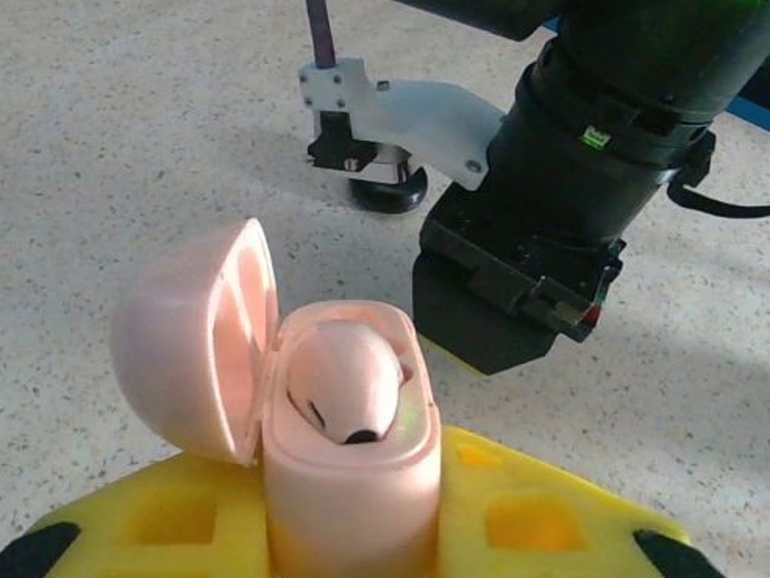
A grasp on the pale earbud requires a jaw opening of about 0.013 meters.
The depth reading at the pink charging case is 0.060 meters.
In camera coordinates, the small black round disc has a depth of 0.366 meters.
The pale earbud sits 0.067 meters from the camera.
